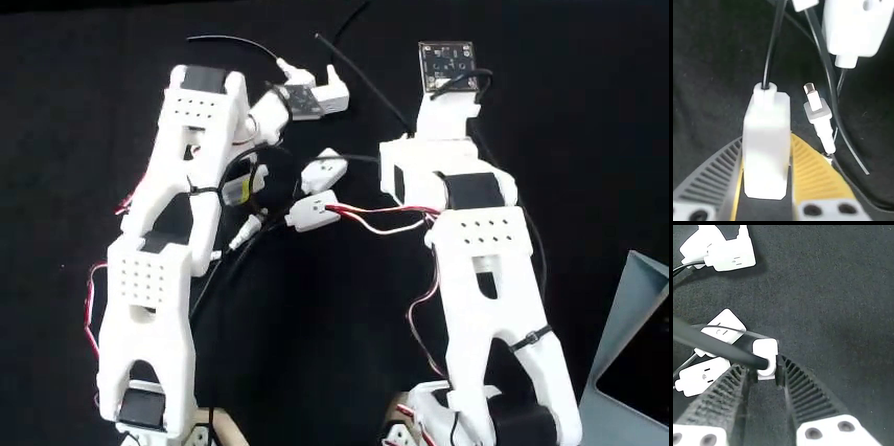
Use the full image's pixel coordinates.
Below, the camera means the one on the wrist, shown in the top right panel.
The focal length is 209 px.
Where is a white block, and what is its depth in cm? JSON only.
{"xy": [765, 138], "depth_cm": 10.0}
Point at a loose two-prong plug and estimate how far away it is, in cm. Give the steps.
Position in the image: (816, 112)
Endpoints: (811, 123), (831, 113)
Size in the image = √((831 − 811)² + (123 − 113)²) = 22 px
Real size ≈ 1.4 cm
Distance = focal length × real size / size in the image = 209 × 1.4 / 22 = 13.3 cm
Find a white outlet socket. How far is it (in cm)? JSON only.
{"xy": [859, 27], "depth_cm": 10.4}
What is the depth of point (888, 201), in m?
0.195
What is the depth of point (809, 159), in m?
0.104
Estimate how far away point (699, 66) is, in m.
0.129
